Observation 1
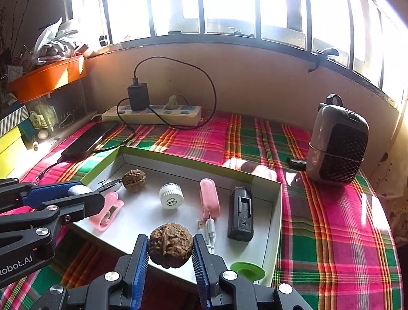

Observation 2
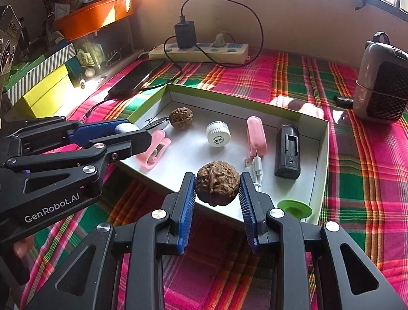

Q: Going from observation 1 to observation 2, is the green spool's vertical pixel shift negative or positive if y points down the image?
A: Negative.
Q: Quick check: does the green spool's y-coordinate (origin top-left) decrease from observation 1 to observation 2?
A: Yes.
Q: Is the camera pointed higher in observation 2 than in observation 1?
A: No.
